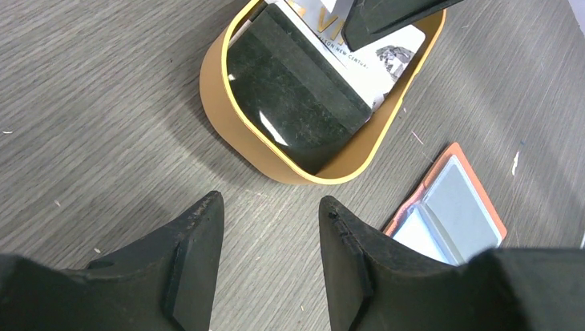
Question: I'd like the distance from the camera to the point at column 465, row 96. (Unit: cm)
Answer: 32.2 centimetres

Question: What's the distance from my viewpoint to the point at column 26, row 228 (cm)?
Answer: 14.0 centimetres

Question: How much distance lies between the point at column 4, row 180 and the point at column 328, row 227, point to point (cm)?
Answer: 13.4 centimetres

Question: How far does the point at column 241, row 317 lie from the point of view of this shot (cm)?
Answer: 18.9 centimetres

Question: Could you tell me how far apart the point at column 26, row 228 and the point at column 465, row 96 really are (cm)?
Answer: 33.8 centimetres

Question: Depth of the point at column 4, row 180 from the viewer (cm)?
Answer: 13.7 centimetres

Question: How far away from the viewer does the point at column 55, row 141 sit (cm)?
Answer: 14.8 centimetres

